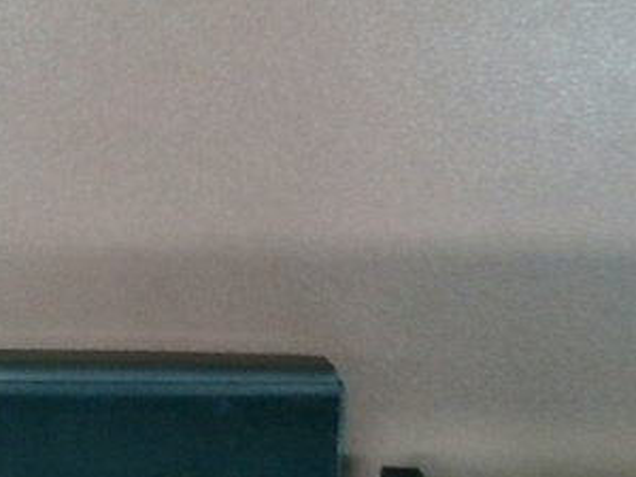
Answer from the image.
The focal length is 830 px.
Input: Does point 124,143 sit beyond the 30 centimetres mark from the camera? Reply YES or NO.
Output: NO
Input: Depth to point 237,422, please. Use a full sentence.
Output: The depth at point 237,422 is 13.9 centimetres.
Input: What's the distance to point 169,75 from the camera position? Use a full sentence.
Output: In camera coordinates, point 169,75 has a depth of 14.4 centimetres.
Input: Depth reading at point 260,369? Use a full sentence.
Output: Judging by eye, point 260,369 is 14.3 centimetres from the camera.
Input: In this image, is point 145,322 over 30 centimetres away from the camera? Reply YES or NO.
Output: NO
Input: What's the depth of point 496,320 in this frame? Use a full sentence.
Output: The camera's distance to point 496,320 comes out to 16.1 centimetres.
Input: Point 349,333 is how far from the camera? Use a full sentence.
Output: From where the picture was taken, point 349,333 is about 15.6 centimetres away.
